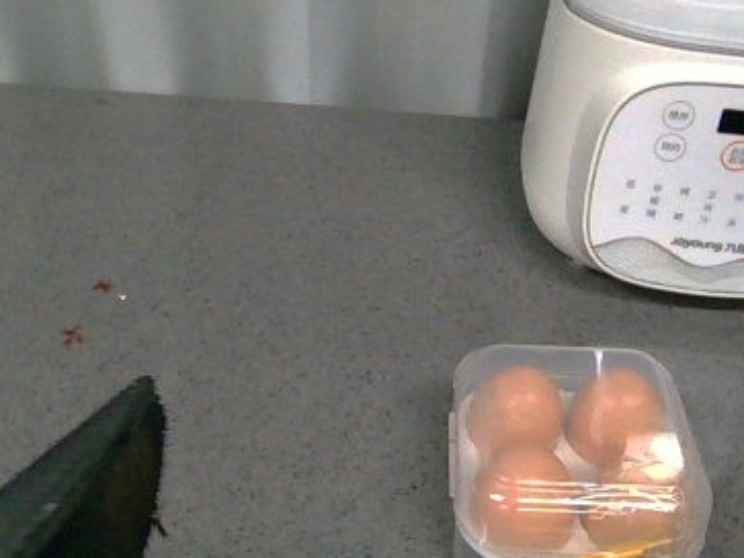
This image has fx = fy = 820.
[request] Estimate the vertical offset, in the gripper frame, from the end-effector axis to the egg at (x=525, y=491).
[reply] down: 16.9 cm
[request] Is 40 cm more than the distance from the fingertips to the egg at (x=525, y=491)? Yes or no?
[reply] yes
